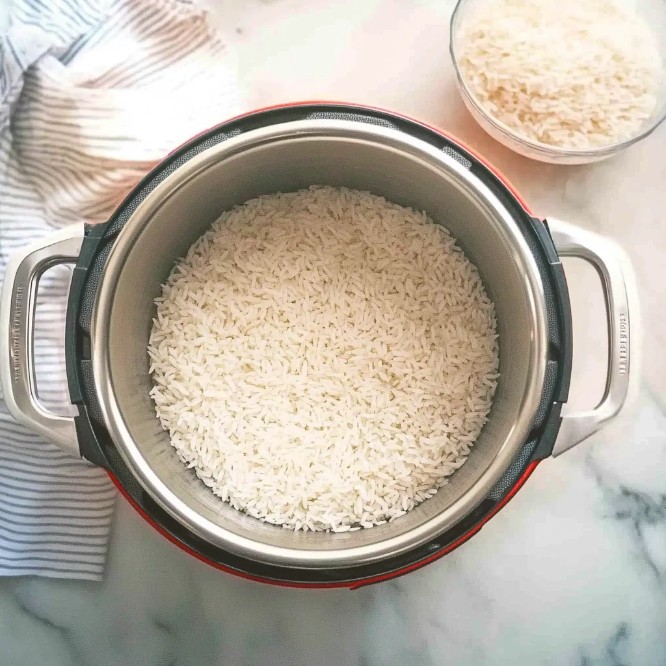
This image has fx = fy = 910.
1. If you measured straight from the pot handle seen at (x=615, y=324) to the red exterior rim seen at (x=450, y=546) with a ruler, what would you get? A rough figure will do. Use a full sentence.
The 3D distance between the pot handle seen at (x=615, y=324) and the red exterior rim seen at (x=450, y=546) comes to 144 mm.
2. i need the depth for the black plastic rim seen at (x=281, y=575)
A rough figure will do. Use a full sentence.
The camera depth at the black plastic rim seen at (x=281, y=575) is 476 mm.
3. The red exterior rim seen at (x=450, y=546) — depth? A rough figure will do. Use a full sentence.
The camera depth at the red exterior rim seen at (x=450, y=546) is 473 mm.
